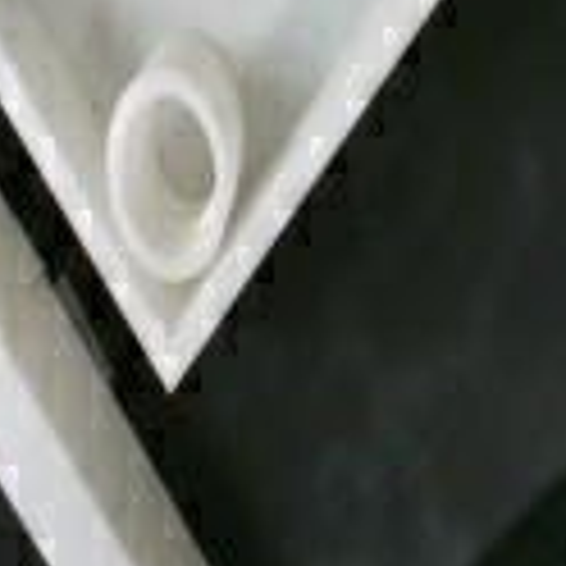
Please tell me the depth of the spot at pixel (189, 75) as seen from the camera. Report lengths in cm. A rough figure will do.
19 cm.
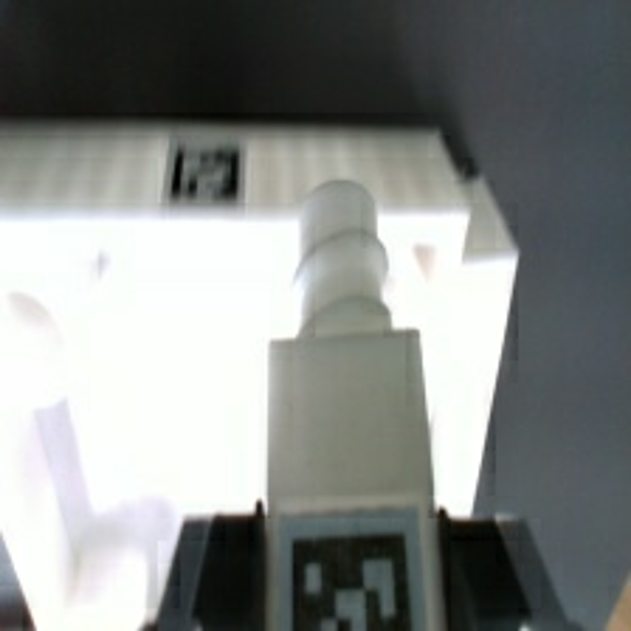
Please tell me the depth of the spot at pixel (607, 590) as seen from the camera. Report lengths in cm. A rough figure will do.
31 cm.
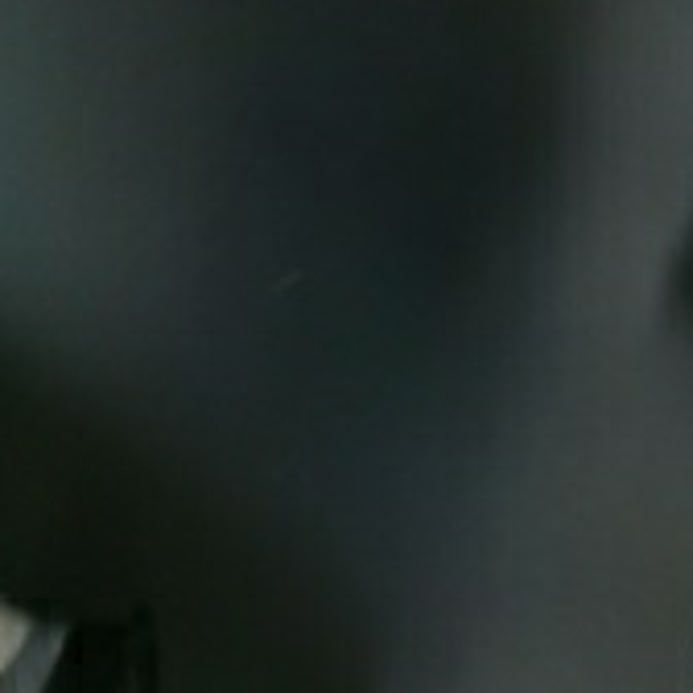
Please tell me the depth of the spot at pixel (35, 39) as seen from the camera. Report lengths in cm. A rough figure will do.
12 cm.
